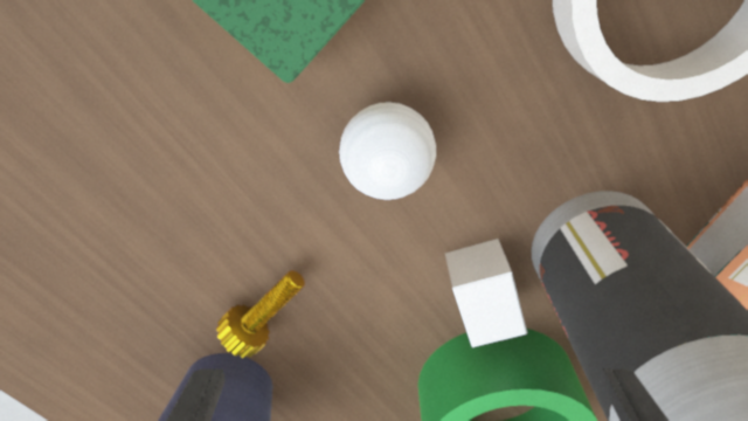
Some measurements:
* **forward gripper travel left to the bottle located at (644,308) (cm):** 6
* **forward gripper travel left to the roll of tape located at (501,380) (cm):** 11
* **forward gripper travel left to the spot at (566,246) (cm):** 12
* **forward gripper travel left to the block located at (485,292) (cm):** 11
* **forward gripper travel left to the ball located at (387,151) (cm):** 10
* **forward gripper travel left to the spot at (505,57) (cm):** 14
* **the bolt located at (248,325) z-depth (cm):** 28
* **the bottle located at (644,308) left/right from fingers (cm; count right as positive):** +9
